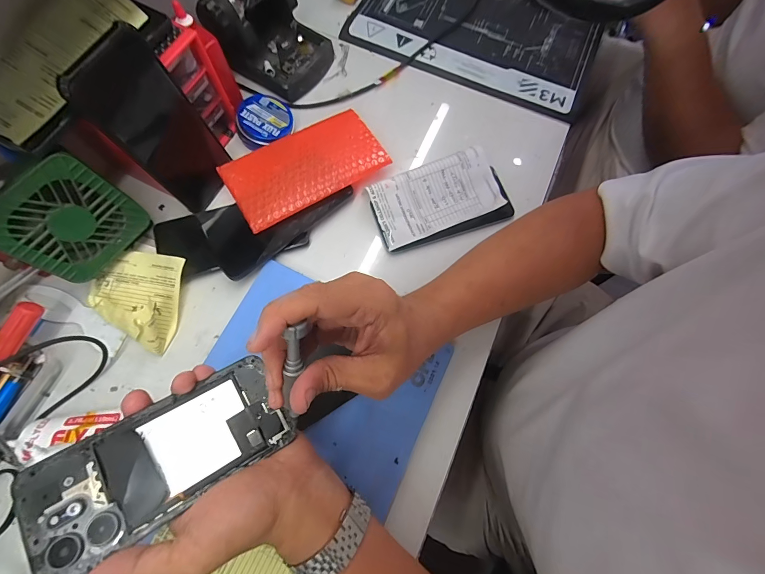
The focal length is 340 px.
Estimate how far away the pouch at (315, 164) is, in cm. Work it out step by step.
Endpoints: (235, 202), (372, 133)
True size ≈ 17.4 cm
Size in pixels = √((372 − 235)² + (202 − 133)²) = 153 px
Distance from the camera = focal length × true size ÷ size in pixels = 340 × 17.4 ÷ 153 = 38.7 cm
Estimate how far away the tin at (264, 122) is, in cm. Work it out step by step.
Endpoints: (235, 122), (293, 122)
True size ≈ 7.0 cm
Size in pixels = 293 − 235 = 58 px
Distance from the camera = focal length × true size ÷ size in pixels = 340 × 7.0 ÷ 58 = 41.0 cm
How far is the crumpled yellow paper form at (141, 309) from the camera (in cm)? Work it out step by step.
Endpoints: (154, 253), (154, 354)
True size ≈ 10.1 cm
Size in pixels = 354 − 253 = 101 px
Distance from the camera = focal length × true size ÷ size in pixels = 340 × 10.1 ÷ 101 = 34.0 cm
